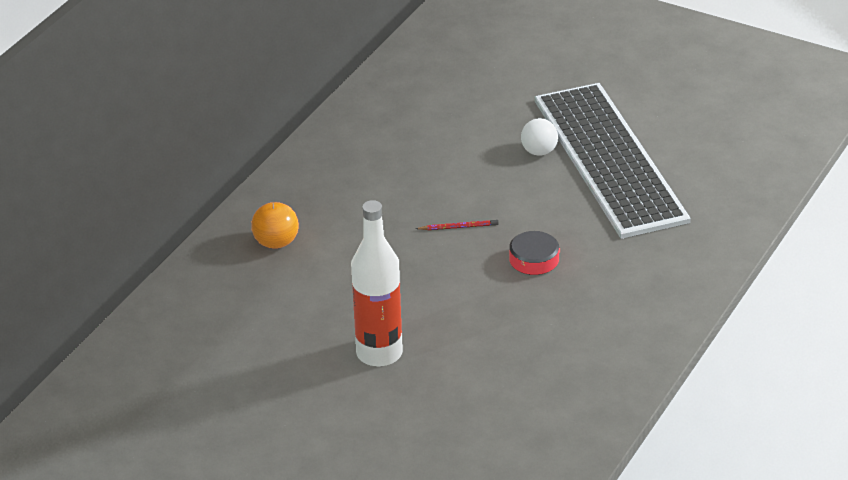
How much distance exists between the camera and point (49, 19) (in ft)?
11.487

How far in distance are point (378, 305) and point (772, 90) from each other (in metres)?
1.049

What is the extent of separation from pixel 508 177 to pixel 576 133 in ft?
0.548

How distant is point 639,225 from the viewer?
3913 millimetres

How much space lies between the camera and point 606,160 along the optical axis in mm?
4056

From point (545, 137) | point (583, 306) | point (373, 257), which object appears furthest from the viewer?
point (545, 137)

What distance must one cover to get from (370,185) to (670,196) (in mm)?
534

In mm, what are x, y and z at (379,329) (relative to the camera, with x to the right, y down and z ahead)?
(-71, 143, 3619)

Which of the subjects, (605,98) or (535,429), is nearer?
(535,429)

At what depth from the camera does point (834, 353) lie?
5045 mm

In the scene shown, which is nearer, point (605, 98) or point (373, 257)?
point (373, 257)

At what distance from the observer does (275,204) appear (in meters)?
3.888

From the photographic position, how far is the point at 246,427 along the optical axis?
356.6 cm

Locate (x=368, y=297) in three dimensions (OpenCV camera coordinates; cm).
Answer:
(-8.8, 9.1, 357.9)

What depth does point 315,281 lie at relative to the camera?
383.9 centimetres

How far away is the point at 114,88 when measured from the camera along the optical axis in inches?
145.68

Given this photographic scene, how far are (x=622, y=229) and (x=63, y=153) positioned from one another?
97.1 cm
